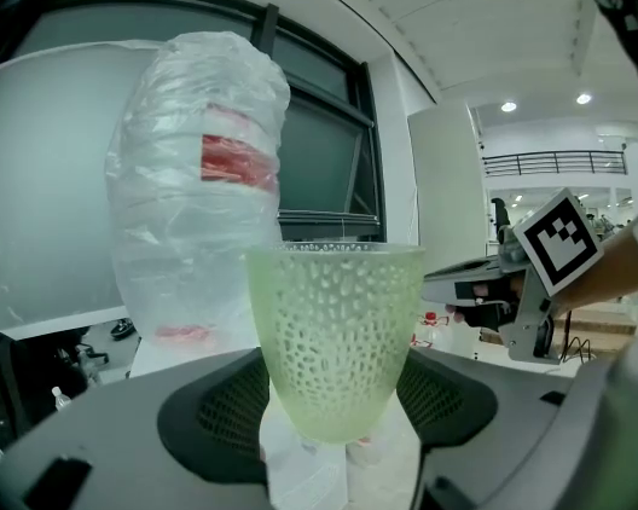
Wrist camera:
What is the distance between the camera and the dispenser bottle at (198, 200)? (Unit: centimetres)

16.3 centimetres

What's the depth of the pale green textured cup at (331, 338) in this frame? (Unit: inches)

2.2 inches

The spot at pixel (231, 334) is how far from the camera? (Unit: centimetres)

18.4 centimetres

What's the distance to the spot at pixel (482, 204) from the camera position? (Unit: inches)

30.8 inches

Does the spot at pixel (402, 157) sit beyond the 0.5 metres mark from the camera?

yes

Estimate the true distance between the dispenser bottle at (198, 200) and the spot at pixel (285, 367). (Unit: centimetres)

17.7 centimetres

